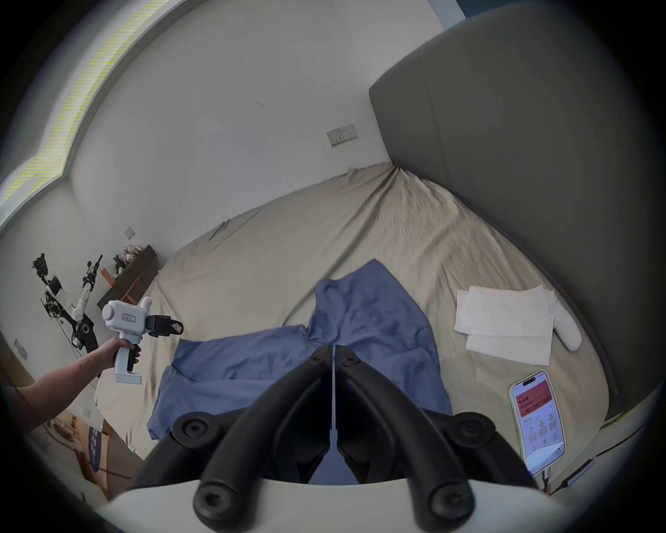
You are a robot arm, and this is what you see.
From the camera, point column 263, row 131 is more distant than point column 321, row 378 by 93.1 centimetres.
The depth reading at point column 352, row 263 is 48.7 centimetres.
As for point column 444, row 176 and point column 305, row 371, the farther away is point column 444, row 176.
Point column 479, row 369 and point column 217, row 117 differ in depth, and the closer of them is point column 479, row 369.
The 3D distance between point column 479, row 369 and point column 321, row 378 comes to 26.7 centimetres.
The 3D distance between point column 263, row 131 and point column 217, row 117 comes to 35.0 centimetres.
